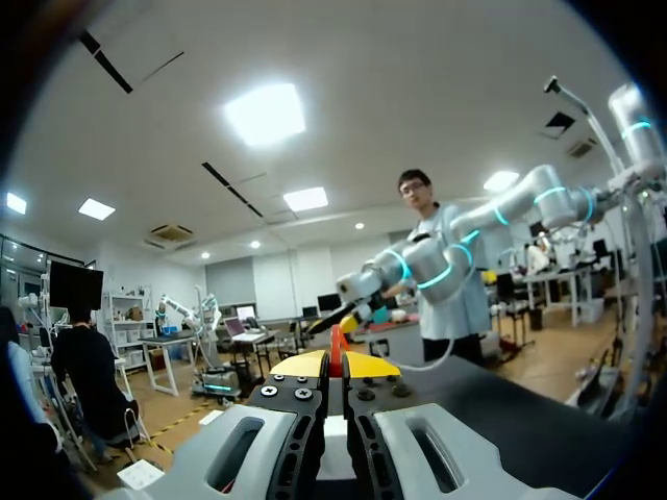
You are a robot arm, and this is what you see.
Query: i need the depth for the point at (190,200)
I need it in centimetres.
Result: 250 cm.
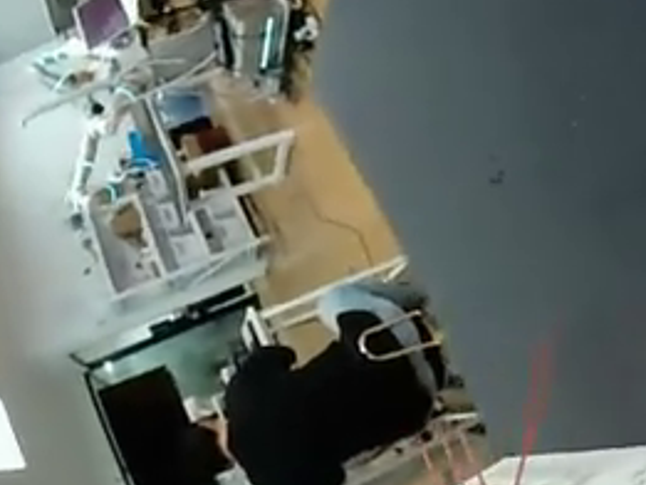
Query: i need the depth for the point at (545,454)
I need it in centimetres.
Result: 40 cm.
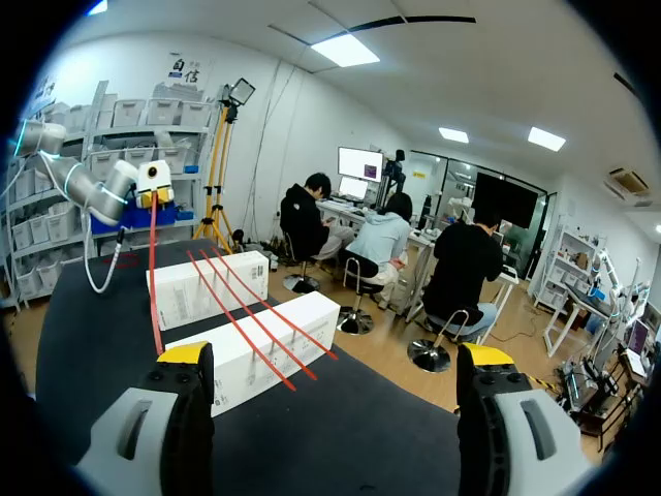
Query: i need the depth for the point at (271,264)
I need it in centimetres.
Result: 227 cm.
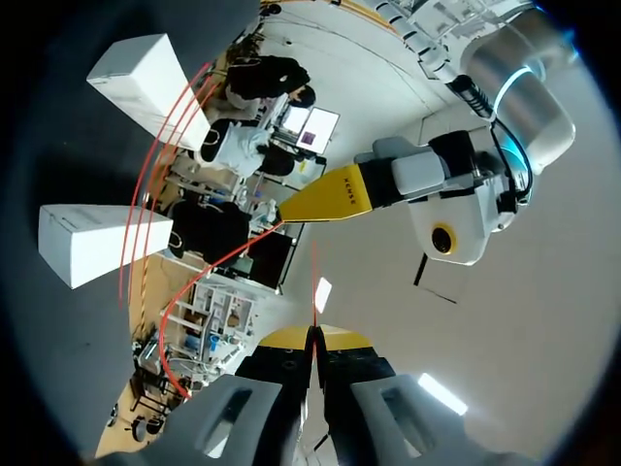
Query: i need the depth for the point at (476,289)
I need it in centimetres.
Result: 119 cm.
